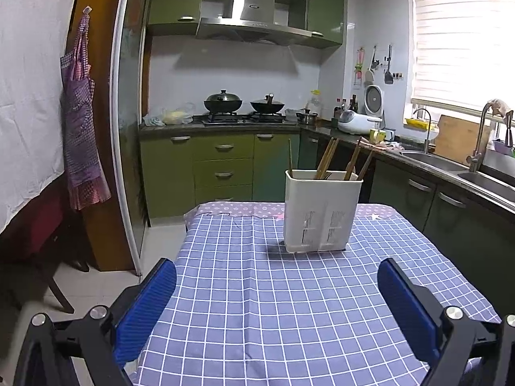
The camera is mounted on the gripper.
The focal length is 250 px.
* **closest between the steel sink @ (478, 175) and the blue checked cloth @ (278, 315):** the blue checked cloth
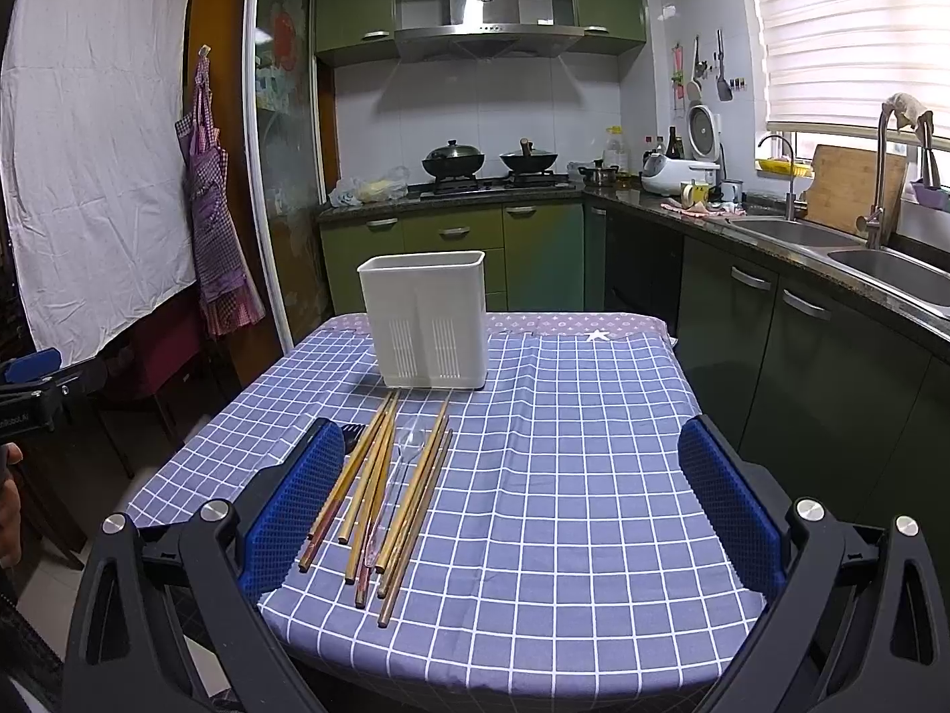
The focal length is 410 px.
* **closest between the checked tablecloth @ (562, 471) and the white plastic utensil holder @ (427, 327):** the checked tablecloth
